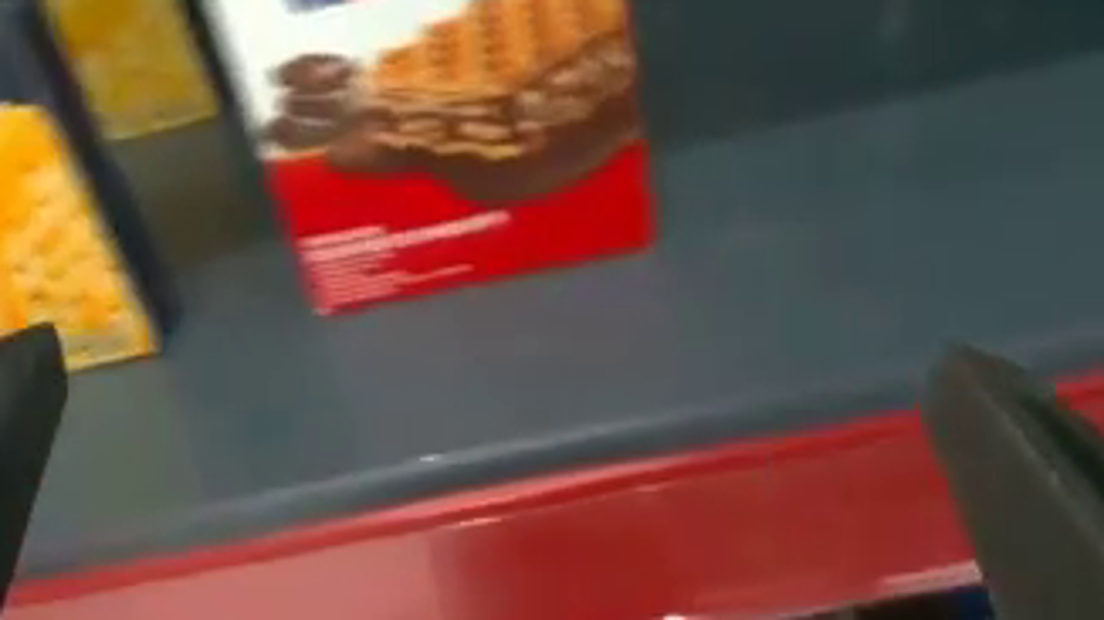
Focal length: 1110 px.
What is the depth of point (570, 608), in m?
0.255
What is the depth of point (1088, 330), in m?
0.241
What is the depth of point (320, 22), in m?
0.262
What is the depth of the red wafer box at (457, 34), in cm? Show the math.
Real size ~ 9.9 cm
Endpoints: (226, 65), (632, 11)
Apparent size = sqrt((632 - 226)**2 + (65 - 11)**2) = 410 px
Distance = focal length * real size / apparent size = 1110 * 9.9 / 410 = 26.8 cm
